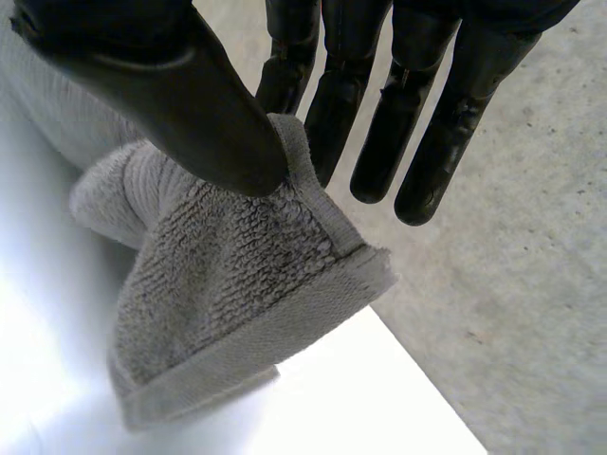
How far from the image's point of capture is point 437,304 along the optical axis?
2.077 ft

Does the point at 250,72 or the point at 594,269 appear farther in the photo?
the point at 250,72

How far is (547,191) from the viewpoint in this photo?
549 mm

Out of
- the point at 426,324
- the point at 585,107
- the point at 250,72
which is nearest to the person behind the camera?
the point at 585,107

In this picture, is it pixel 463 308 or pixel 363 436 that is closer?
pixel 363 436

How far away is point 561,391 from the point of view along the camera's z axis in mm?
550

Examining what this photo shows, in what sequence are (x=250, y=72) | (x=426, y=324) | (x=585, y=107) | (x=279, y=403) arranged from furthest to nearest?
1. (x=250, y=72)
2. (x=426, y=324)
3. (x=585, y=107)
4. (x=279, y=403)

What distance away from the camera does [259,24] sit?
0.788 m

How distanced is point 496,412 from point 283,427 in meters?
0.422

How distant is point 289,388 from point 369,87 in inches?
20.63

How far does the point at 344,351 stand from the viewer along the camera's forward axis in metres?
0.527

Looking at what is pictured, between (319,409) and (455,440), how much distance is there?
0.290 meters

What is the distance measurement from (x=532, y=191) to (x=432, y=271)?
7.72 inches

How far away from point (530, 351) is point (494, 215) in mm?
214

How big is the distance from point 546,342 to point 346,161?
43.6cm

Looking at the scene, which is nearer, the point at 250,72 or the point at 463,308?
the point at 463,308

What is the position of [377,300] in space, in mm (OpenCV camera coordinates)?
(142, 140, 684)

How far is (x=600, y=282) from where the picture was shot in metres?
0.522

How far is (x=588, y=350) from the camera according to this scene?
0.532 metres

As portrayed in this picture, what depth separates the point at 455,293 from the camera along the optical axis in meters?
0.618

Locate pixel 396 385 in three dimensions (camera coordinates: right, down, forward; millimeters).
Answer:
(144, 240, 554)

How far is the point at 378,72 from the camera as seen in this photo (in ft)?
2.185

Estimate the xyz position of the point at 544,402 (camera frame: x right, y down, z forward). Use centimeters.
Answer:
(37.1, 27.0, 56.1)
